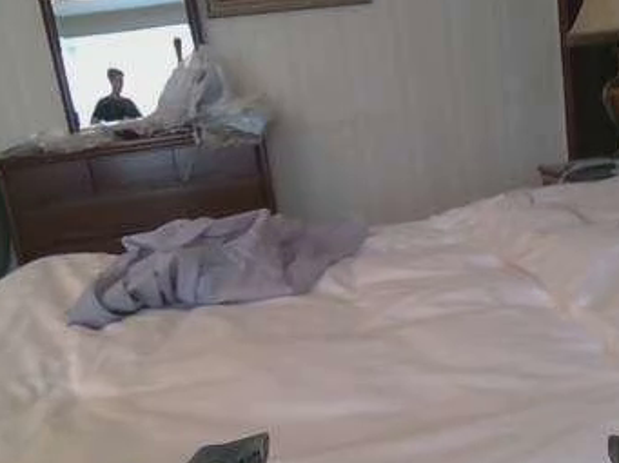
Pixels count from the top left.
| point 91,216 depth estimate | 3.27 metres |
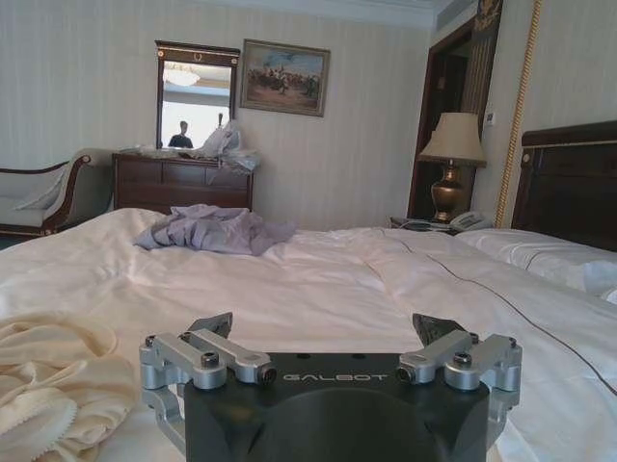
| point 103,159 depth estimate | 3.00 metres |
